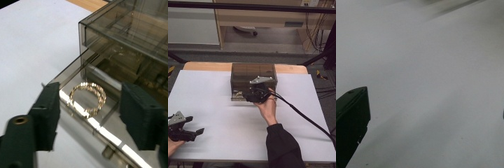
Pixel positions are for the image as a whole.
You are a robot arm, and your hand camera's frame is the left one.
**Question:** Between the spot at 156,143 and the spot at 15,49, what's the distance? In meters, please.
**Answer:** 0.309

**Question:** Check the photo: how much farther is the spot at 136,56 than the spot at 156,143? In meters, please.
**Answer:** 0.072

**Question:** the spot at 81,154 further than 0.4 m from cam
**Answer:** no

**Question:** In terms of distance from the camera, by what margin does the spot at 62,104 exceed the spot at 43,148? In meters, please.
**Answer:** 0.093

**Question:** Do you think the spot at 15,49 or the spot at 144,63 is closer to the camera?
**Answer:** spot at 144,63

